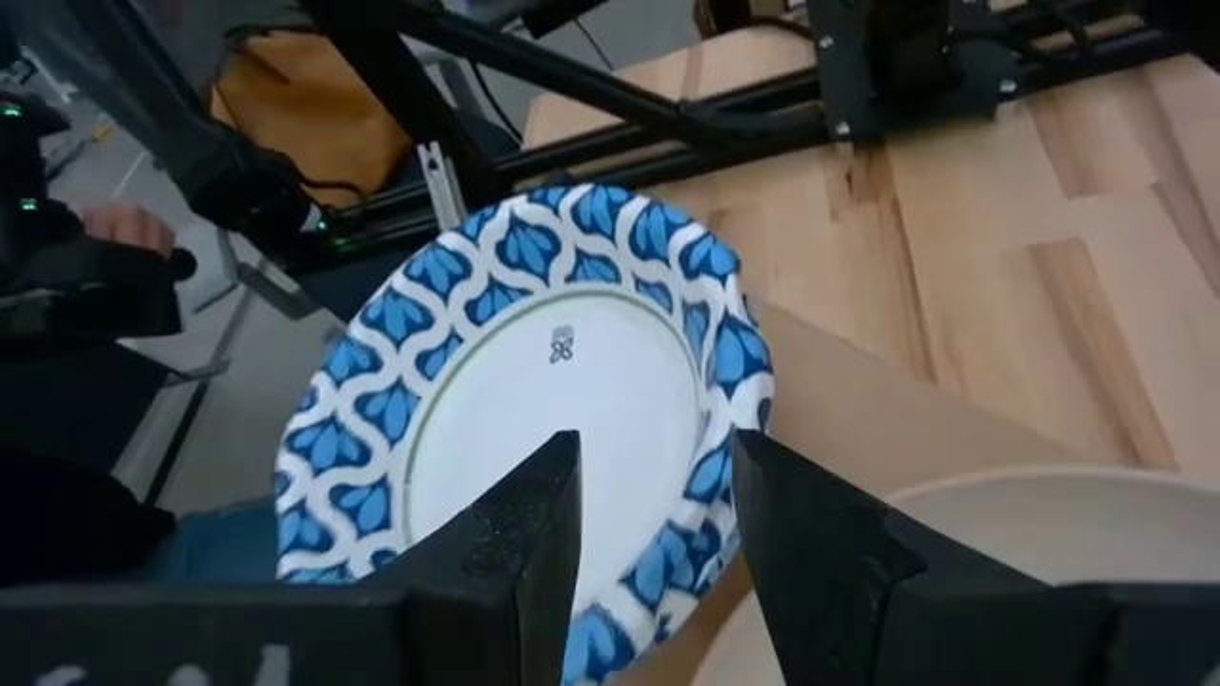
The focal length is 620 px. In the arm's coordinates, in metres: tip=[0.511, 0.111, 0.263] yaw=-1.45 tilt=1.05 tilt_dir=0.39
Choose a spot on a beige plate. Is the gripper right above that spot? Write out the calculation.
Beige plate: at (1077, 523)
Where the gripper would land: (844, 670)
Error right in the picture ≈ 0.077 m
Error up in the picture ≈ 0.006 m
Picture right, in the arm's axes = (cos(yaw), sin(yaw)) = (cos(-1.45), sin(-1.45)) = (0.121, -0.993)
Picture up, in the arm's axes = (-sin(yaw), cos(yaw)) = (0.993, 0.121)
Move = error right × picture right + error up × picture up = 0.077 × (0.121, -0.993) + 0.006 × (0.993, 0.121) = (0.015, -0.076) m
Target = tip + move = (0.511, 0.111) + (0.015, -0.076) = (0.526, 0.035) m
Length of the move = √(0.015² + (-0.076)²) = 0.077 m
Lined up (within 0.02 m)? 0.077 ≥ 0.02, so no
